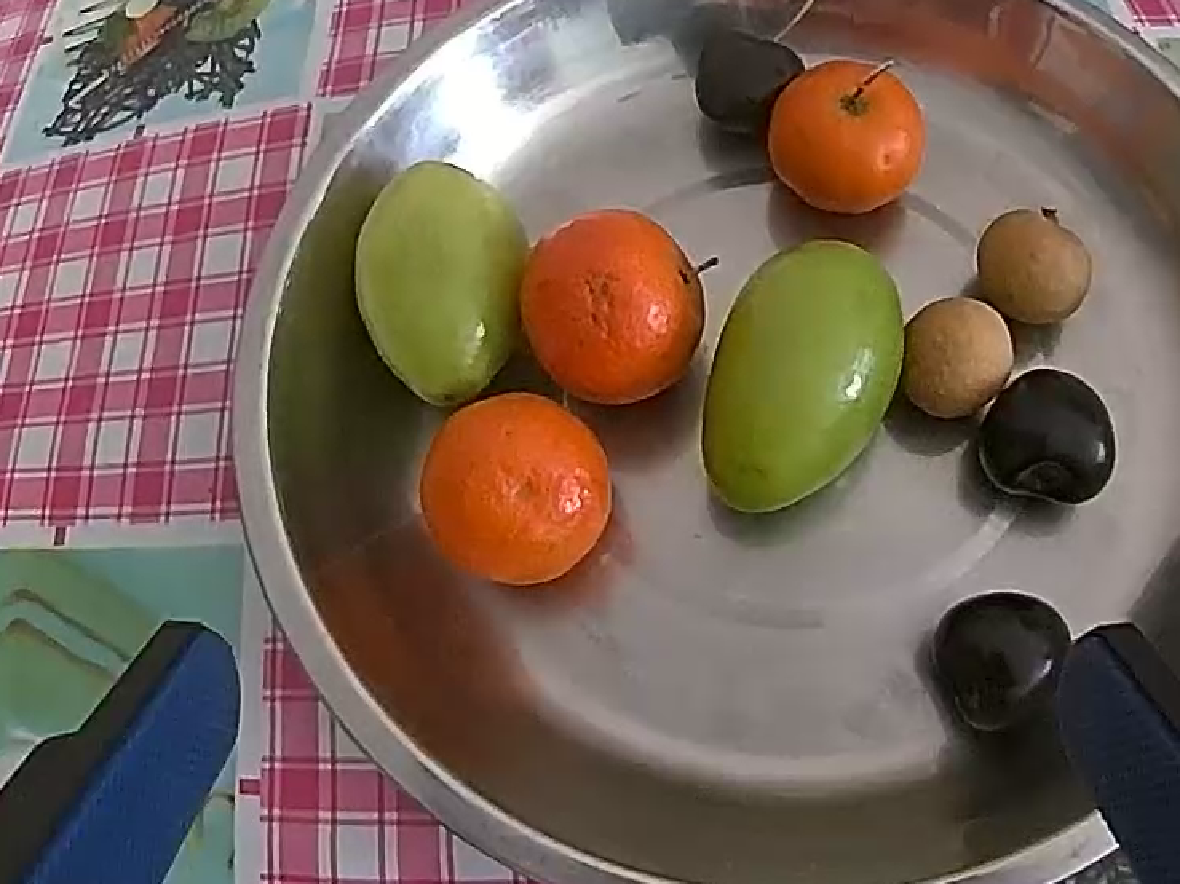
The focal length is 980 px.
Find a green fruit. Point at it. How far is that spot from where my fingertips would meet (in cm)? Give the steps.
Where the fingertips would meet: at (650, 620), depth ≈ 12.9 cm
Green fruit: at (810, 345), depth ≈ 18.2 cm
Forward = object depth - fingertip depth = 18.2 - 12.9 = 5.3 cm
Right of the fingertips ≈ 3.0 cm
Down from the fingertips ≈ -3.8 cm
Straight-line distance = sqrt(forward^2 + right^2 + down^2) = sqrt(5.3^2 + 3.0^2 + (-3.8)^2) = 7.2 cm
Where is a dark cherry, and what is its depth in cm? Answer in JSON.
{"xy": [1041, 439], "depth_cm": 18.2}
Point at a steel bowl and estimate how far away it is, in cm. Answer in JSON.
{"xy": [712, 734], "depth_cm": 18.1}
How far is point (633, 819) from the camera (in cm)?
16.1
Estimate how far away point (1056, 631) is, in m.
0.168
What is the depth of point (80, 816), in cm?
6.8
